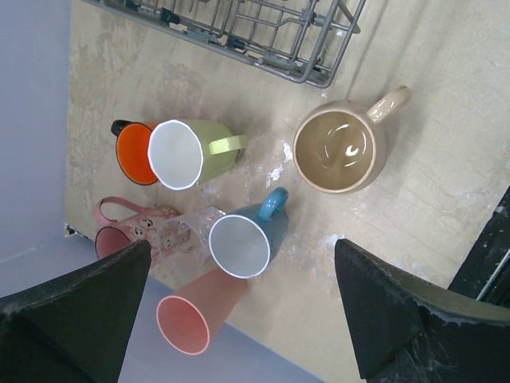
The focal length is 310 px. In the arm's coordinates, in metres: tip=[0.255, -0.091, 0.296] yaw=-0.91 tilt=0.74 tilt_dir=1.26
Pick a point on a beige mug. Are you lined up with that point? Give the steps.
Beige mug: pixel (340, 151)
Spot straight below the gripper: (351, 168)
Gap right in the picture ≈ -0.015 m
Gap up in the picture ≈ 0.021 m
Picture right, in the arm's axes = (cos(yaw), sin(yaw)) = (cos(-0.91), sin(-0.91)) = (0.614, -0.790)
Picture up, in the arm's axes = (-sin(yaw), cos(yaw)) = (0.790, 0.614)
Move = gap right × picture right + gap up × picture up = -0.015 × (0.614, -0.790) + 0.021 × (0.790, 0.614) = (0.007, 0.025) m
Target = tip + move = (0.255, -0.091) + (0.007, 0.025) = (0.262, -0.066) m
Distance to move = √(0.007² + 0.025²) = 0.026 m
Lined up (within 0.02 m)? 0.026 ≥ 0.02, so no
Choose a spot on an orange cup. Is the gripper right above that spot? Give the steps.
Orange cup: pixel (133, 135)
Spot straight below the gripper: (351, 168)
Gap right in the picture ≈ -0.292 m
Gap up in the picture ≈ 0.036 m
Picture right, in the arm's axes = (cos(yaw), sin(yaw)) = (cos(-0.91), sin(-0.91)) = (0.614, -0.790)
Picture up, in the arm's axes = (-sin(yaw), cos(yaw)) = (0.790, 0.614)
Move = gap right × picture right + gap up × picture up = -0.292 × (0.614, -0.790) + 0.036 × (0.790, 0.614) = (-0.151, 0.253) m
Target = tip + move = (0.255, -0.091) + (-0.151, 0.253) = (0.104, 0.162) m
Distance to move = √((-0.151)² + 0.253²) = 0.295 m
Lined up (within 0.02 m)? 0.295 ≥ 0.02, so no
